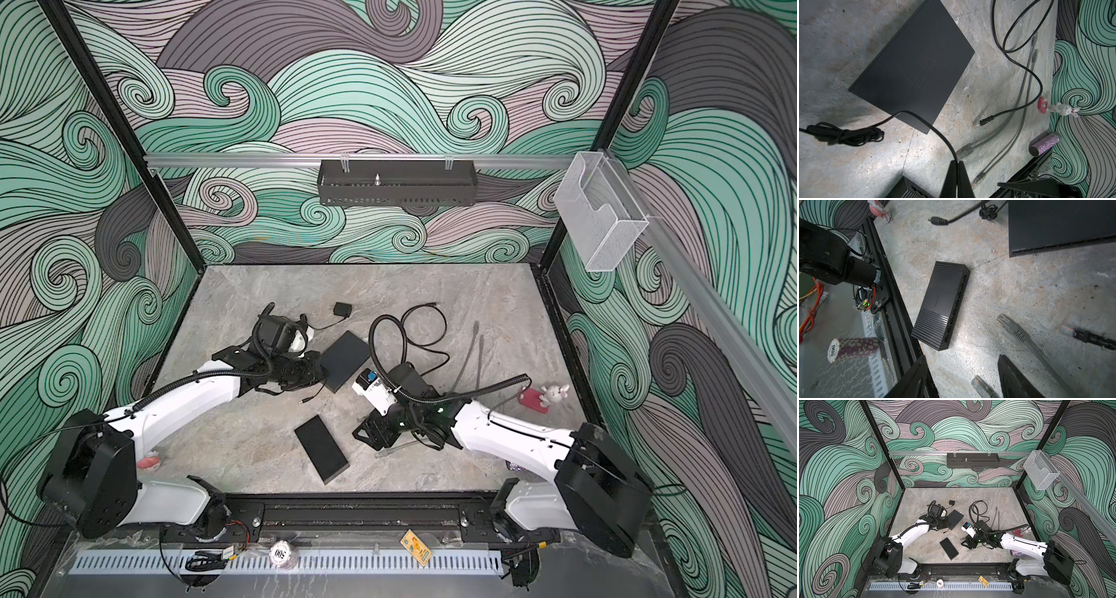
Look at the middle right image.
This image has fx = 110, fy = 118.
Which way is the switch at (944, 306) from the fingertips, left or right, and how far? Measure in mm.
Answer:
Estimate: 27 mm to the left.
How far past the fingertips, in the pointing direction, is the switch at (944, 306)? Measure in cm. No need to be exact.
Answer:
Approx. 10 cm.
